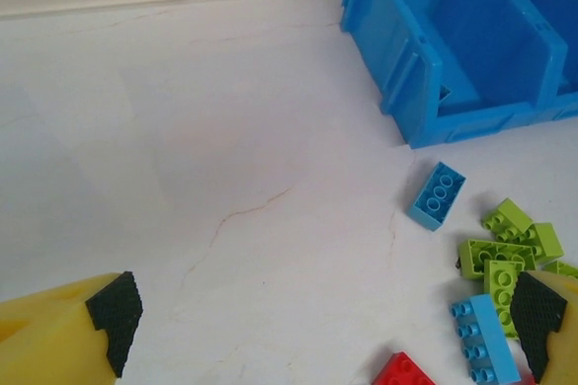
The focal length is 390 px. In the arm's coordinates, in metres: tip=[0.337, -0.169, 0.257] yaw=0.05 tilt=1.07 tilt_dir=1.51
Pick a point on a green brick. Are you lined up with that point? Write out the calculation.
Green brick: pixel (501, 273)
Going straight down, the gripper lands at: (263, 375)
Gap right in the picture ≈ 0.195 m
Gap up in the picture ≈ 0.073 m
Picture right, in the arm's axes = (cos(yaw), sin(yaw)) = (cos(0.05), sin(0.05)) = (0.999, 0.050)
Picture up, in the arm's axes = (-sin(yaw), cos(yaw)) = (-0.050, 0.999)
Move = gap right * picture right + gap up * picture up = 0.195 * (0.999, 0.050) + 0.073 * (-0.050, 0.999) = (0.191, 0.083) m
Goal = tip + move = (0.337, -0.169) + (0.191, 0.083) = (0.528, -0.086) m
Length of the move = sqrt(0.191^2 + 0.083^2) = 0.208 m
Lined up (within 0.02 m)? 0.208 >= 0.02, so no
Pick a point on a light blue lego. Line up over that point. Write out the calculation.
Light blue lego: pixel (486, 349)
Going straight down, the gripper lands at: (263, 375)
Gap right in the picture ≈ 0.167 m
Gap up in the picture ≈ 0.016 m
Picture right, in the arm's axes = (cos(yaw), sin(yaw)) = (cos(0.05), sin(0.05)) = (0.999, 0.050)
Picture up, in the arm's axes = (-sin(yaw), cos(yaw)) = (-0.050, 0.999)
Move = gap right * picture right + gap up * picture up = 0.167 * (0.999, 0.050) + 0.016 * (-0.050, 0.999) = (0.166, 0.024) m
Goal = tip + move = (0.337, -0.169) + (0.166, 0.024) = (0.503, -0.145) m
Length of the move = sqrt(0.166^2 + 0.024^2) = 0.168 m
Lined up before moving (within 0.02 m)? 0.168 >= 0.02, so no
